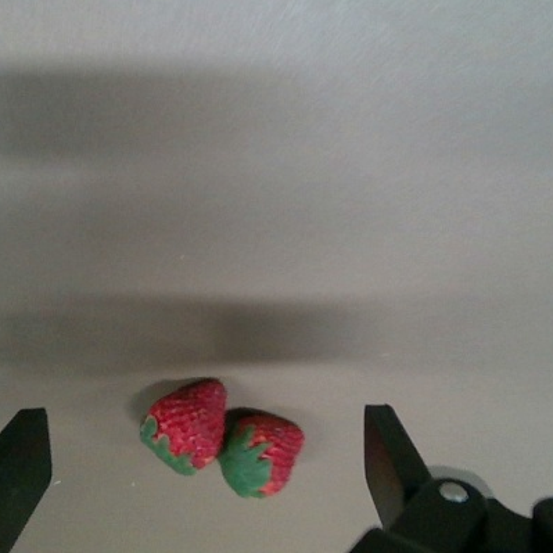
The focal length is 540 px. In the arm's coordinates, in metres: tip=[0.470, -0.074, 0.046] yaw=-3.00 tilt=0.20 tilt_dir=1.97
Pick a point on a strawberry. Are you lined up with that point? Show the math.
Strawberry: at (182, 428)
Spot straight below the gripper: (207, 331)
Offset right in the image: about -0.011 m
Offset up in the image: about -0.034 m
Image right, in the arm's axes = (cos(yaw), sin(yaw)) = (cos(-3.00), sin(-3.00)) = (-0.990, -0.141)
Image up, in the arm's axes = (-sin(yaw), cos(yaw)) = (0.141, -0.990)
Move = offset right * image right + offset up * image up = -0.011 * (-0.990, -0.141) + (-0.034) * (0.141, -0.990) = (0.006, 0.035) m
Target = tip + move = (0.470, -0.074) + (0.006, 0.035) = (0.476, -0.039) m
Length of the move = sqrt(0.006^2 + 0.035^2) = 0.036 m
Lined up (within 0.02 m)? 0.036 >= 0.02, so no
